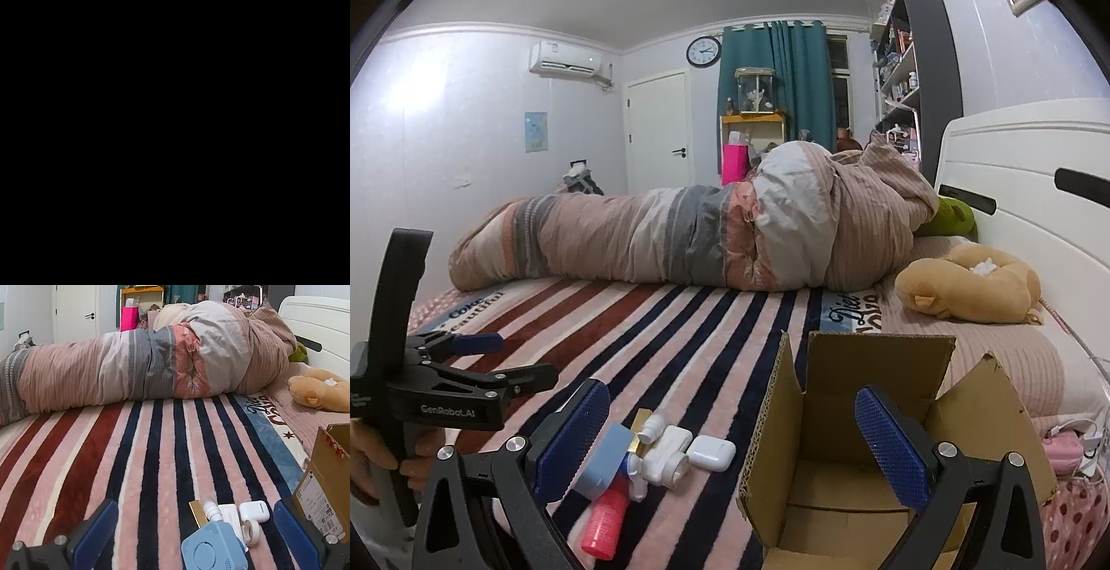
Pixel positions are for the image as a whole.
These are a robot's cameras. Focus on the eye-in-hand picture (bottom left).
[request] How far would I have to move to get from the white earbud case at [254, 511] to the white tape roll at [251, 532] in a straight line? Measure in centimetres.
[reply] The distance is about 5.4 cm.
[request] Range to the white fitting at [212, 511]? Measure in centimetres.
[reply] Maybe 26.0 cm.
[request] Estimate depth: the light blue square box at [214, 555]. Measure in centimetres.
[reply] 17.5 cm or so.
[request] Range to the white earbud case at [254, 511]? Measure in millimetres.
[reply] Approximately 266 mm.
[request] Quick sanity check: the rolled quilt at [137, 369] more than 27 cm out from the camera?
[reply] Yes.
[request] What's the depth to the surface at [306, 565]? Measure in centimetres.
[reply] I'd estimate 4.9 cm.
